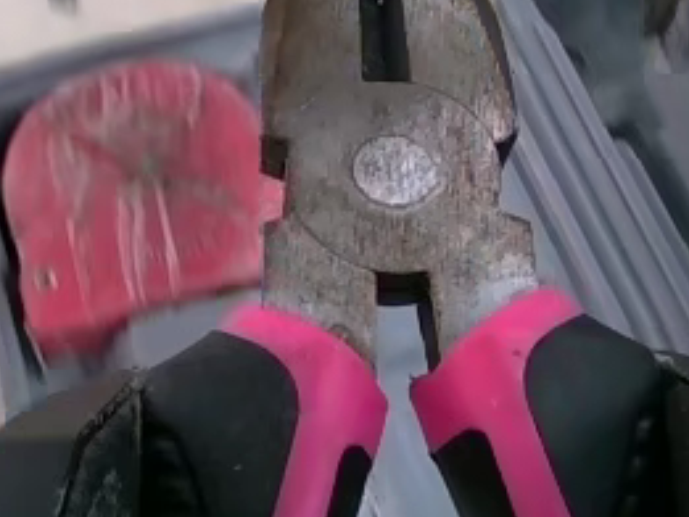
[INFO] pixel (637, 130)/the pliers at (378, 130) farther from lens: pixel (637, 130)
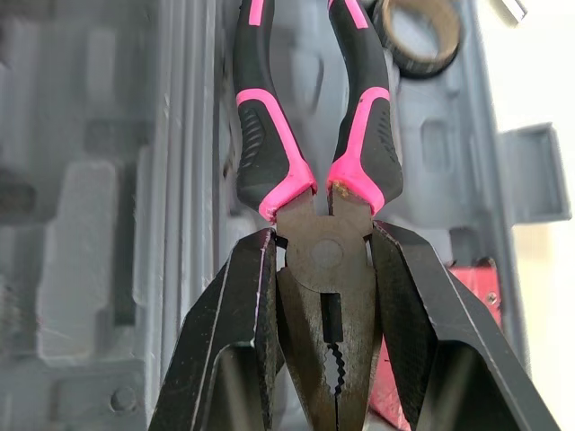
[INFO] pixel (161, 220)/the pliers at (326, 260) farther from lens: pixel (161, 220)
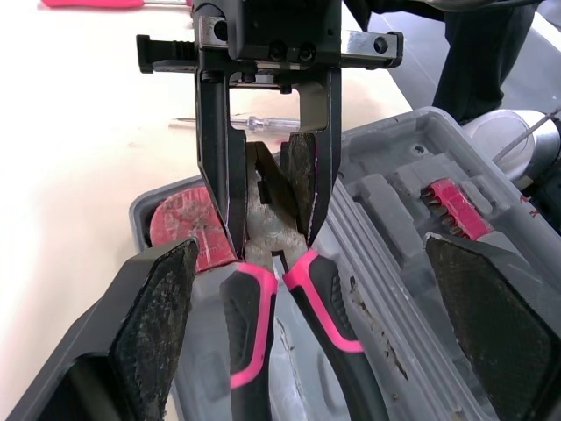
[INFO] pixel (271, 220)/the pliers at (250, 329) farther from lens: pixel (271, 220)
